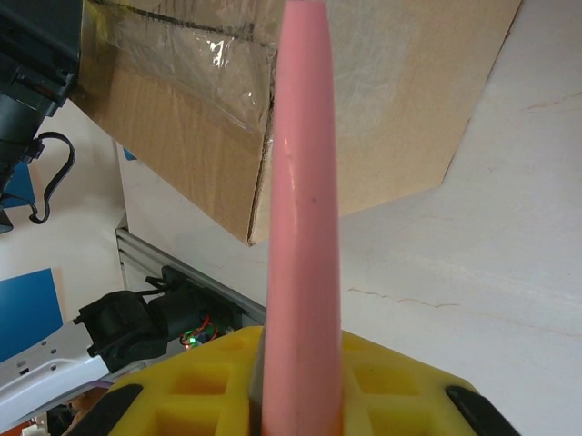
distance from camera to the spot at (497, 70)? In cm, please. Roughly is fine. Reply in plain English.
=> Somewhere near 20 centimeters.
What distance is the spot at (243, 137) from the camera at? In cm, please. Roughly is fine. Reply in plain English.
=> It's roughly 12 centimeters from the lens.
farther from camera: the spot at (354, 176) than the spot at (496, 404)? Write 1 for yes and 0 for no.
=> 0
